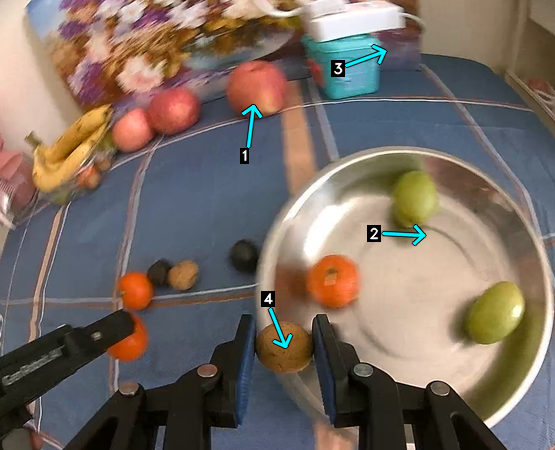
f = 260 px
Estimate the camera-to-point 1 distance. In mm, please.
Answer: 290
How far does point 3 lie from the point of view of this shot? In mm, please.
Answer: 304
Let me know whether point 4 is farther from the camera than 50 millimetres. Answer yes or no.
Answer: yes
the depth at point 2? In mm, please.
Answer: 193
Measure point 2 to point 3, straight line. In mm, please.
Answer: 302
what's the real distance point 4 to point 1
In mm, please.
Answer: 275
